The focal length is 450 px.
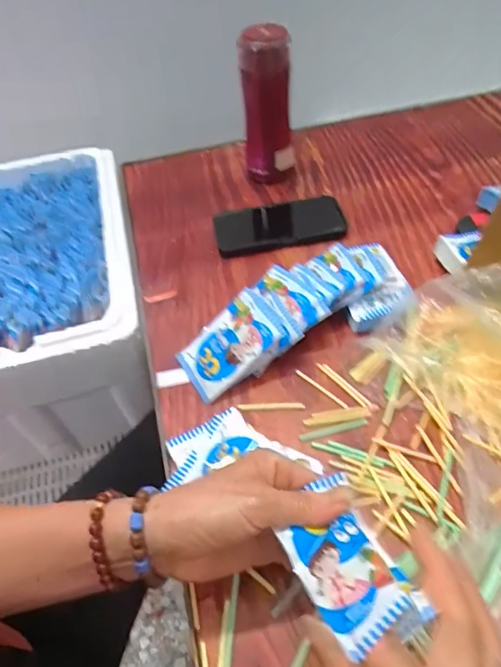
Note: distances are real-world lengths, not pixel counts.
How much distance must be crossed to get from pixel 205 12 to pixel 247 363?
1.152 feet

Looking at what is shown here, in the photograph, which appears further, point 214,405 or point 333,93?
point 333,93

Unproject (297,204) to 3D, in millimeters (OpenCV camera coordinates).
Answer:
(65, -178, 622)

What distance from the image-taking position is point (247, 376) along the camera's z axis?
1.489 feet

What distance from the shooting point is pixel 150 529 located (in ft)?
0.855

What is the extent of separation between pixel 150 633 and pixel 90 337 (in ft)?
2.200

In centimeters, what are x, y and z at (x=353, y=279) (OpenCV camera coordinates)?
(10.7, -5.5, 46.4)

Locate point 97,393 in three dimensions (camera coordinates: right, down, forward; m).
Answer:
(-0.191, 0.075, 0.560)

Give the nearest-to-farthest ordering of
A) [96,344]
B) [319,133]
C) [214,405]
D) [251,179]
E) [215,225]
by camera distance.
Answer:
[214,405]
[96,344]
[215,225]
[251,179]
[319,133]

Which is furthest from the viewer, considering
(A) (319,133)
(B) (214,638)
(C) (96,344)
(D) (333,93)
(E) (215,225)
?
(D) (333,93)

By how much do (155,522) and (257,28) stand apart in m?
0.561

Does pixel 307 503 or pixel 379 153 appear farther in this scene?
pixel 379 153

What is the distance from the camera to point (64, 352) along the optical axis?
48.3cm

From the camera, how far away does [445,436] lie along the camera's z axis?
1.276 ft

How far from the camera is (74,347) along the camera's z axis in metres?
0.484

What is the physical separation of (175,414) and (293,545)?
198 millimetres

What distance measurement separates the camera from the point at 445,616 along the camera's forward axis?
219 millimetres

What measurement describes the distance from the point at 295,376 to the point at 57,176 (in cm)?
55.7

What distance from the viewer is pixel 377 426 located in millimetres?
404

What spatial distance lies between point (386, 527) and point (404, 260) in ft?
1.056

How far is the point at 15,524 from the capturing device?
283mm

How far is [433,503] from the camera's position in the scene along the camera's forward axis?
354mm

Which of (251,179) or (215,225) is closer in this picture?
(215,225)
